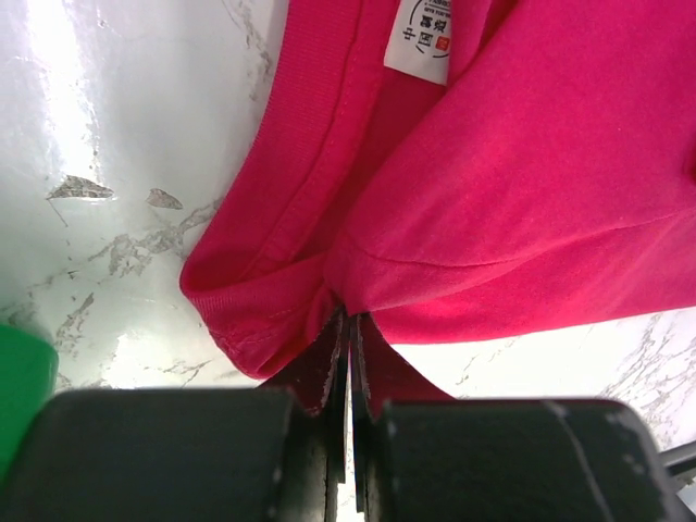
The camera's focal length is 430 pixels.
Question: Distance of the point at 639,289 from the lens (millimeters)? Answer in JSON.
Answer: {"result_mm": 216}

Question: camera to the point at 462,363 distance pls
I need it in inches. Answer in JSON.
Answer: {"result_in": 8.6}

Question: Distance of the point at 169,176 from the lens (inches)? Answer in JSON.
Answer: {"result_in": 4.5}

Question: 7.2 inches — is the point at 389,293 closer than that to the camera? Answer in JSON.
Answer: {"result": true}

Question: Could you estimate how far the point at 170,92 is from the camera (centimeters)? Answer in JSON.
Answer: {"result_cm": 10.3}

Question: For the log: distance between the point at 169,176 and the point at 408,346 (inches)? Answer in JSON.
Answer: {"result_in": 4.9}

